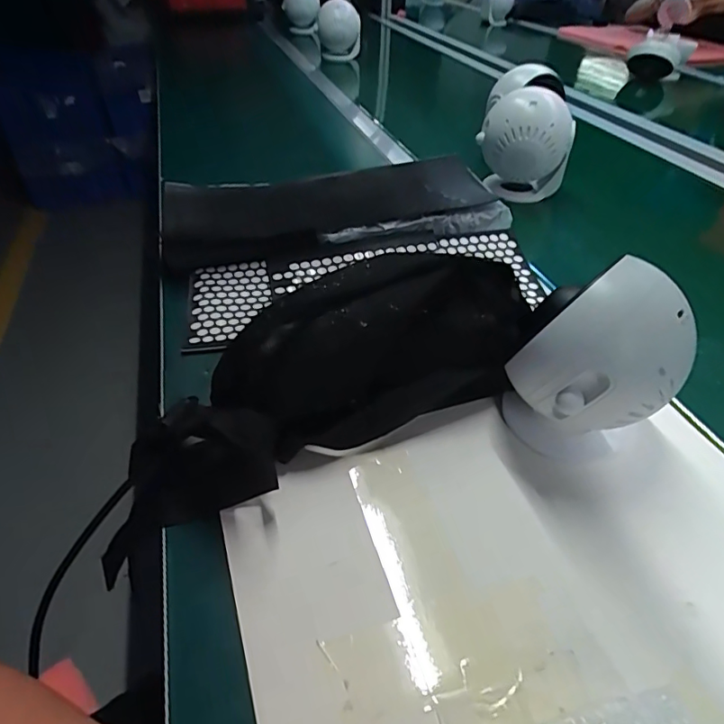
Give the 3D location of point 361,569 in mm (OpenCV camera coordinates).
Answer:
(0, 122, 301)

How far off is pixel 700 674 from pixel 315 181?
0.56 m

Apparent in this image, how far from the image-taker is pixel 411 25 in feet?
6.46

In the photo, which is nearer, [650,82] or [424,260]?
[424,260]

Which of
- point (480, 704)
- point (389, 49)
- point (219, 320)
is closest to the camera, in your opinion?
point (480, 704)

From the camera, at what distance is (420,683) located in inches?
10.11

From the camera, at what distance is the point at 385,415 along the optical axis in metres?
0.37

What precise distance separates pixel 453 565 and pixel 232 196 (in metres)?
0.48

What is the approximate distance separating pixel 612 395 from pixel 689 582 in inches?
4.60

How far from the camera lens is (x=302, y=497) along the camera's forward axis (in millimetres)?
339

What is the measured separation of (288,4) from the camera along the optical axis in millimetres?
1532

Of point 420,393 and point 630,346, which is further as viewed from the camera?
point 420,393

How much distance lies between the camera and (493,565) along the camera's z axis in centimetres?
30.8

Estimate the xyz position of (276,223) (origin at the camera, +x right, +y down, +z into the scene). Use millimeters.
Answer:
(-87, -139, 514)

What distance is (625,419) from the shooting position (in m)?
0.31

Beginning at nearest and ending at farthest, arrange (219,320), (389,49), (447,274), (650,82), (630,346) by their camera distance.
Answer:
(630,346) < (447,274) < (219,320) < (650,82) < (389,49)

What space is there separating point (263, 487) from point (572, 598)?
0.19m

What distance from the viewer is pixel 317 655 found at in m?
0.27

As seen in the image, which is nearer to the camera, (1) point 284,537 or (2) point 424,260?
(1) point 284,537

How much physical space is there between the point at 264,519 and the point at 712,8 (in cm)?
192.2

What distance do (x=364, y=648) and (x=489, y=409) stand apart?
0.652ft

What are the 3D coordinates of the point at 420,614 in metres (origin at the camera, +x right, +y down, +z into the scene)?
(0.032, 0.140, 0.283)

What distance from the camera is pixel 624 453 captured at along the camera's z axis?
36.4 centimetres
